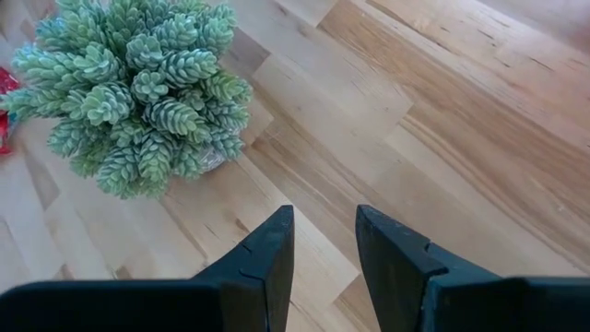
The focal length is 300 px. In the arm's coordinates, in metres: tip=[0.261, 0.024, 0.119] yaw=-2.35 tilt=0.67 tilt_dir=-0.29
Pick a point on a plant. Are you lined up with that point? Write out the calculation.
Plant: pixel (120, 69)
Where the gripper would land if it went straight down: (374, 225)
Gap right in the image ≈ -0.125 m
Gap up in the image ≈ 0.086 m
Image right, in the arm's axes = (cos(yaw), sin(yaw)) = (cos(-2.35), sin(-2.35)) = (-0.703, -0.711)
Image up, in the arm's axes = (-sin(yaw), cos(yaw)) = (0.711, -0.703)
Move = gap right · image right + gap up · image up = -0.125 · (-0.703, -0.711) + 0.086 · (0.711, -0.703) = (0.149, 0.028) m
New position = tip + move = (0.261, 0.024) + (0.149, 0.028) = (0.410, 0.052) m
Distance to move = √(0.149² + 0.028²) = 0.152 m
Lined up (within 0.02 m)? 0.152 ≥ 0.02, so no
